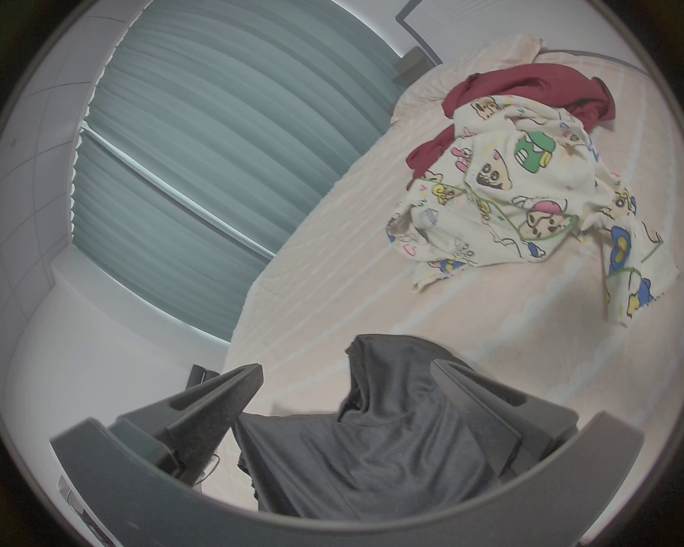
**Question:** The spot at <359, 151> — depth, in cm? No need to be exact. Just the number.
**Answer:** 115

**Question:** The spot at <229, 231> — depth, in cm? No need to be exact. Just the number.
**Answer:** 134

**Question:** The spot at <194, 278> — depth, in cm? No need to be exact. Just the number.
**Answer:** 156

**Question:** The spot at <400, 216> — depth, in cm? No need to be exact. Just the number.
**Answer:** 24

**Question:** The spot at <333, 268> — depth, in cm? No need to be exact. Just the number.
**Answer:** 46

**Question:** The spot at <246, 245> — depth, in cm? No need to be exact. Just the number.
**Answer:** 145

